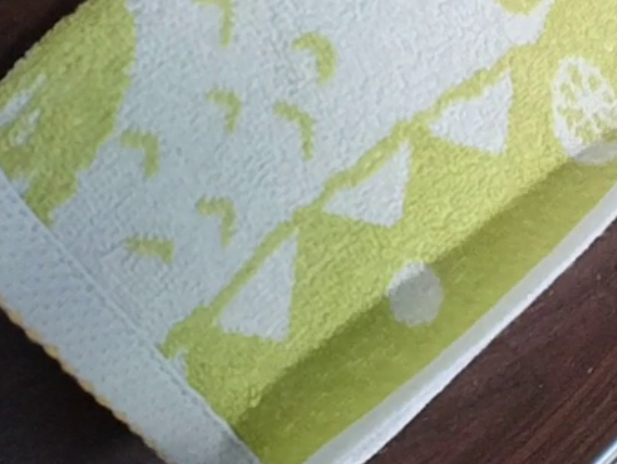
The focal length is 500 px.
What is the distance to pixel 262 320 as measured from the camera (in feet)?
0.346

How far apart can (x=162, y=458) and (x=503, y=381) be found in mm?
105

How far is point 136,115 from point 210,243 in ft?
0.095

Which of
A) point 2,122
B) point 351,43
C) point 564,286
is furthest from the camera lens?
point 564,286

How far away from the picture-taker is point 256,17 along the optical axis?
0.302 feet

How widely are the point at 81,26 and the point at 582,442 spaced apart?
0.737 feet

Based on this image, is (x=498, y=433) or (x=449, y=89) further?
(x=498, y=433)

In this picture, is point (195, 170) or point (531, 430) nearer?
point (195, 170)

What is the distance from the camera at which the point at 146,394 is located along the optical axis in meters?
0.098

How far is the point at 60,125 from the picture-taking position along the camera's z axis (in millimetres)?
83

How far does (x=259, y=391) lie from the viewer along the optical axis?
10.9cm

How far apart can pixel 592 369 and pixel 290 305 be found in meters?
0.133

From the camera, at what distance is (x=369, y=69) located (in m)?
0.102

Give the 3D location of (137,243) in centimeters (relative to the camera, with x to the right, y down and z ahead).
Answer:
(-3.3, 0.2, 9.3)

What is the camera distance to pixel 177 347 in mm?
100

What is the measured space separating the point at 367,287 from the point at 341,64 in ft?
0.163

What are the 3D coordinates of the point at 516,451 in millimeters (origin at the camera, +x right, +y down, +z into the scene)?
(77, 79, 160)

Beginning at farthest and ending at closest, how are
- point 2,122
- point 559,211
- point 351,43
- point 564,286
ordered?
point 564,286
point 559,211
point 351,43
point 2,122

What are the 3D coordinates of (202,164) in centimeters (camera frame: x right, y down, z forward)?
(-2.0, -1.3, 9.5)

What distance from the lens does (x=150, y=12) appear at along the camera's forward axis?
85 millimetres

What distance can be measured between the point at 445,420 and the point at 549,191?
74mm

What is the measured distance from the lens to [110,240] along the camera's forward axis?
0.298ft

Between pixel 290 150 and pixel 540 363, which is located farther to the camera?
pixel 540 363
